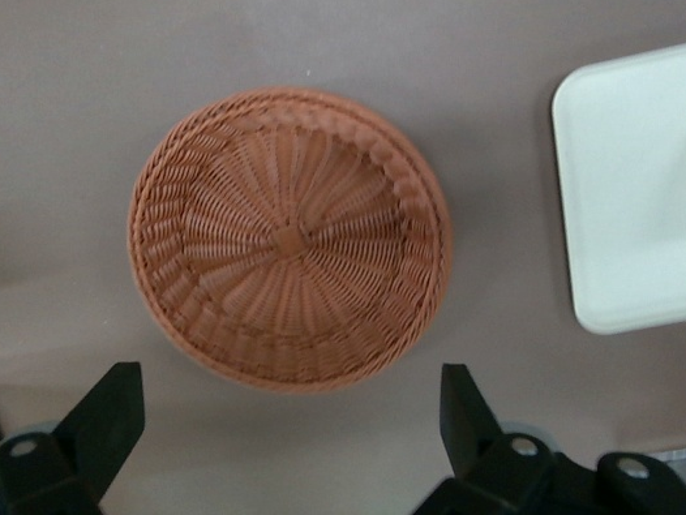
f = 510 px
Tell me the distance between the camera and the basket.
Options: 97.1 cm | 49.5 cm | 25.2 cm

49.5 cm

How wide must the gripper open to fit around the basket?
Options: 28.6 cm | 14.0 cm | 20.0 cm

28.6 cm

